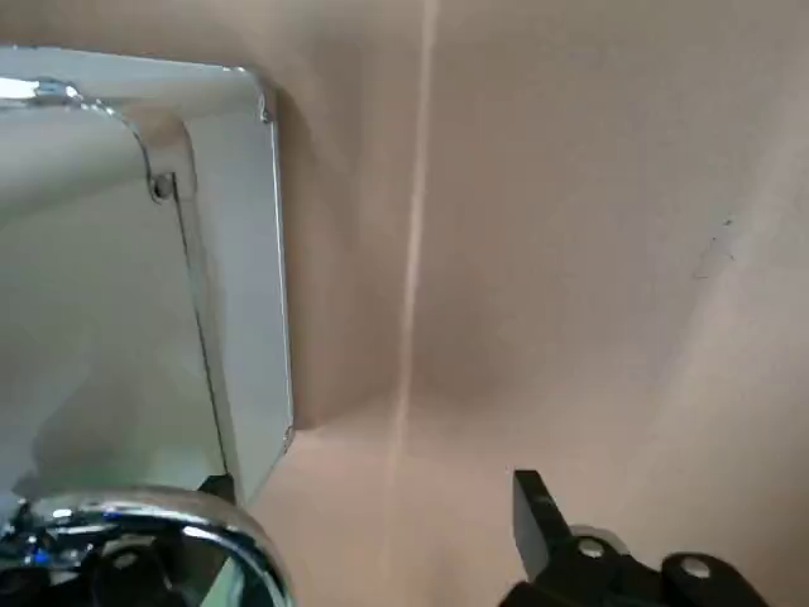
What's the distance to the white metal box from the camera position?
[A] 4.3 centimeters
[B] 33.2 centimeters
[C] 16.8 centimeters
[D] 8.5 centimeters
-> [C] 16.8 centimeters
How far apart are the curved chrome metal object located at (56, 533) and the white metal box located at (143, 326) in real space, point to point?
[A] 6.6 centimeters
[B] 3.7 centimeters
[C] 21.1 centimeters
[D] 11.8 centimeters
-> [A] 6.6 centimeters
